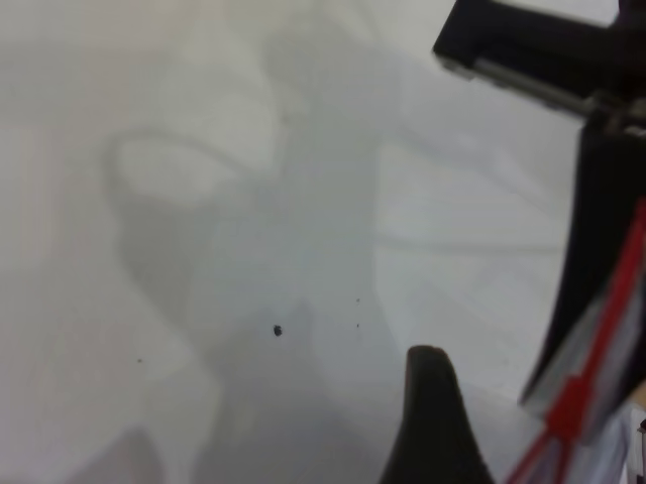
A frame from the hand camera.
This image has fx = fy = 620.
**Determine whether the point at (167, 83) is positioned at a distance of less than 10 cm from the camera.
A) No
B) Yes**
A) No

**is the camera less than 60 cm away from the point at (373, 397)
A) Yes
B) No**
A) Yes

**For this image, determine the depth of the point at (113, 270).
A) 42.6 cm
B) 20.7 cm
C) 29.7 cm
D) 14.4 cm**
B) 20.7 cm

